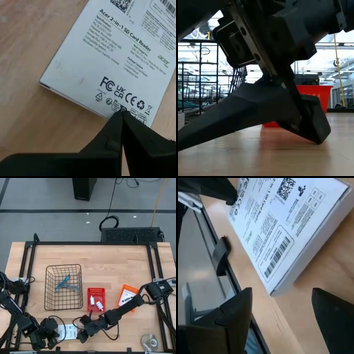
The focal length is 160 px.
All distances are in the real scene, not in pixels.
* **measured distance pixel x=26, y=31 to pixel x=137, y=140:** 7.9cm
* **farther from viewpoint pixel x=151, y=145 vs pixel x=115, y=112:** pixel x=115, y=112
* **camera depth of pixel x=135, y=127:** 7.8cm
* **pixel x=135, y=127 to pixel x=151, y=145 dist:** 1.9cm
